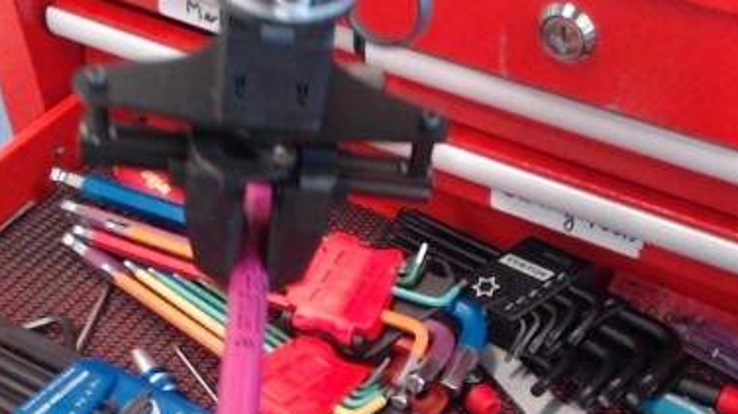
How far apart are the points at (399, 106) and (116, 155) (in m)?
0.080
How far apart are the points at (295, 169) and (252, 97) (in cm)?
3.4
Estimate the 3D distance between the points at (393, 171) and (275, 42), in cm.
6.1
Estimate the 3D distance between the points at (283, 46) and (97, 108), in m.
0.060
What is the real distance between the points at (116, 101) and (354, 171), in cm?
6.8
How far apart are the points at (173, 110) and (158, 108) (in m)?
0.004
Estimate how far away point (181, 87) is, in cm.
32.3
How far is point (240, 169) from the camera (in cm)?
34.1
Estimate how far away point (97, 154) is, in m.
0.333
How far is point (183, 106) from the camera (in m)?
0.319
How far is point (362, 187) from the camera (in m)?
0.349
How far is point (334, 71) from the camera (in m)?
0.342
